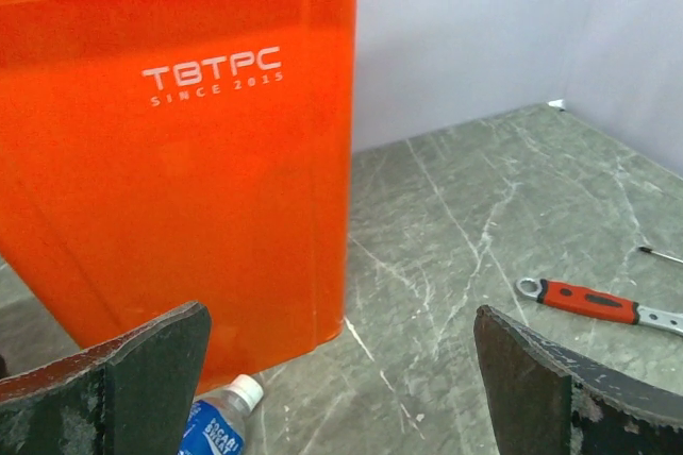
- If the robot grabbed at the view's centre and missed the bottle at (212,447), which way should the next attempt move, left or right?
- Left.
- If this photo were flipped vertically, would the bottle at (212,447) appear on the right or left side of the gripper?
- Left.
